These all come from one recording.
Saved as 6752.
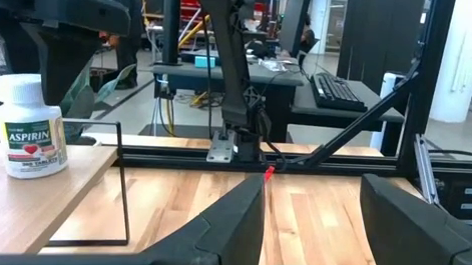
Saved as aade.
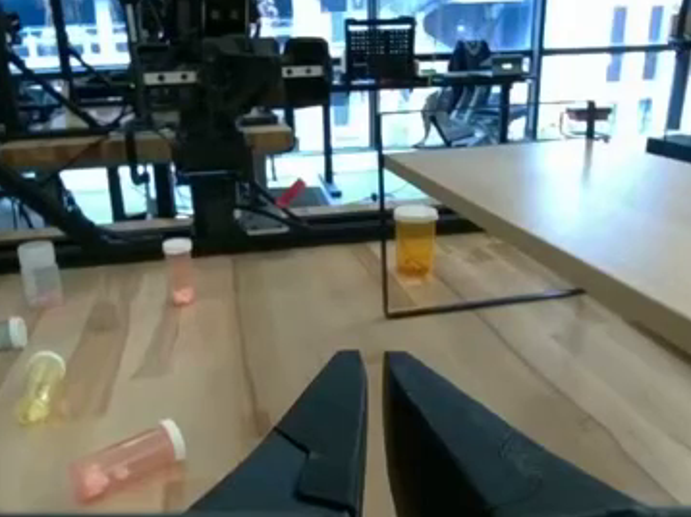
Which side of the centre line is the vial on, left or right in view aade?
Left.
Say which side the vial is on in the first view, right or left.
Left.
